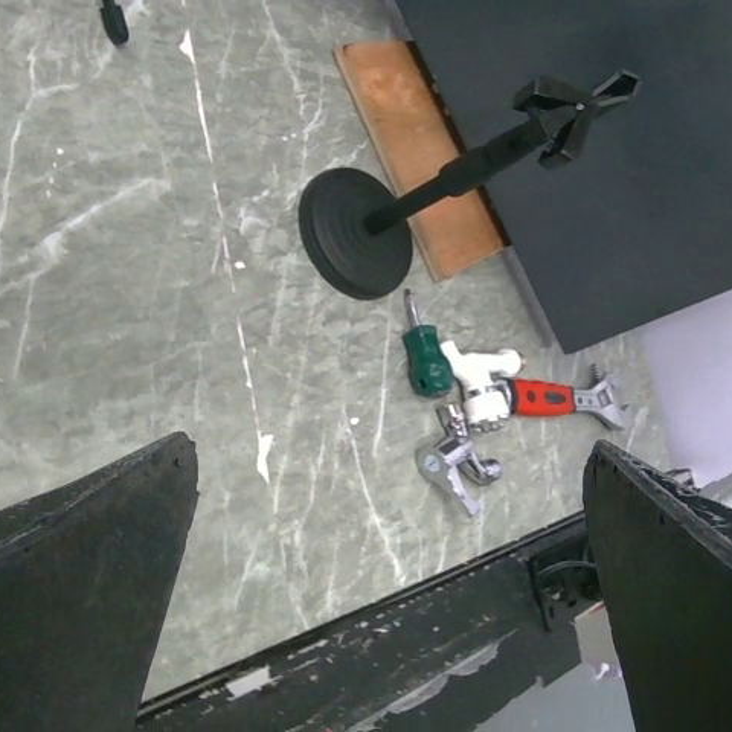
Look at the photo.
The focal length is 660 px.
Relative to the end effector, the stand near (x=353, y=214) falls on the left.
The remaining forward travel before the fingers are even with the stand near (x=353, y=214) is 35cm.
